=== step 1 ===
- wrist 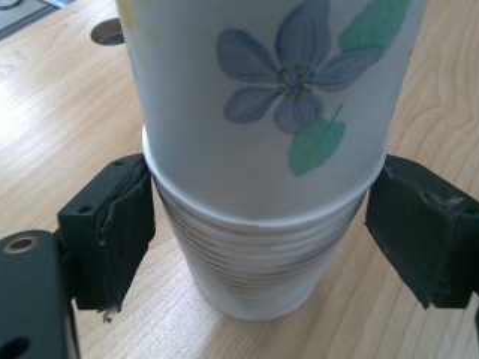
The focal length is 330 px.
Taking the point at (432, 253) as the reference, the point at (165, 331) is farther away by 8.6 centimetres.
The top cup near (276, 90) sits 5.4 centimetres from the camera.
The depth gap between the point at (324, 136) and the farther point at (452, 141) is 16.7 centimetres.
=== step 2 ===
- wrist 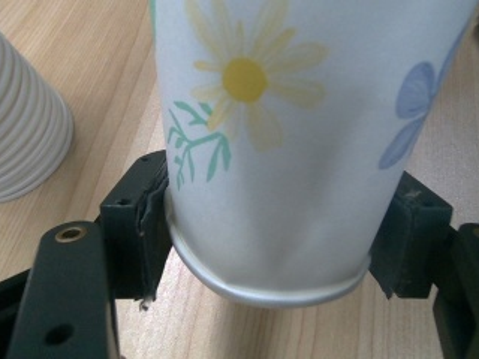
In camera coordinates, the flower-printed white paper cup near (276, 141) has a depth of 4.4 centimetres.
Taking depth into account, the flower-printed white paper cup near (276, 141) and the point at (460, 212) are 14.0 centimetres apart.
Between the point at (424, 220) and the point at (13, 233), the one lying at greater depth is the point at (13, 233).
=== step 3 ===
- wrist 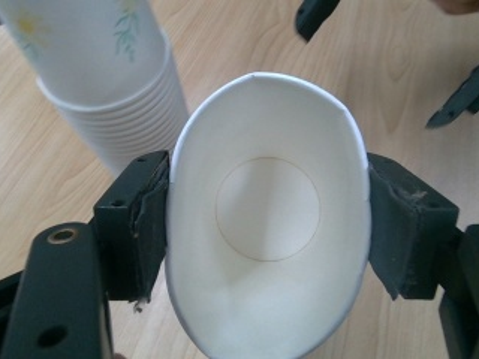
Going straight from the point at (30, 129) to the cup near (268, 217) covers 24.9 centimetres.
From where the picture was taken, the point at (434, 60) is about 29.7 centimetres away.
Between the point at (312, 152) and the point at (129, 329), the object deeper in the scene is the point at (129, 329).
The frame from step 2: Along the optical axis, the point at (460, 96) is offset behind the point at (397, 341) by 4.0 centimetres.
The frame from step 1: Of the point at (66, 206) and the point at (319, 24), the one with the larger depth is the point at (66, 206).
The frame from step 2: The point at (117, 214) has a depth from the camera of 6.1 centimetres.
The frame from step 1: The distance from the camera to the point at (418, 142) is 22.8 centimetres.
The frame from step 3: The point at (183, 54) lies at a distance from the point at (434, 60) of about 23.5 centimetres.
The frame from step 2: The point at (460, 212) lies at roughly 14.5 centimetres from the camera.
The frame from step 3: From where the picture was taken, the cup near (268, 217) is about 13.3 centimetres away.
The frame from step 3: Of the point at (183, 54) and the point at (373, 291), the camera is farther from the point at (183, 54).
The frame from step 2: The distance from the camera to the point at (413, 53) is 3.9 centimetres.
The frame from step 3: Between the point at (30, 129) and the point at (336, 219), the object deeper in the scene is the point at (30, 129).
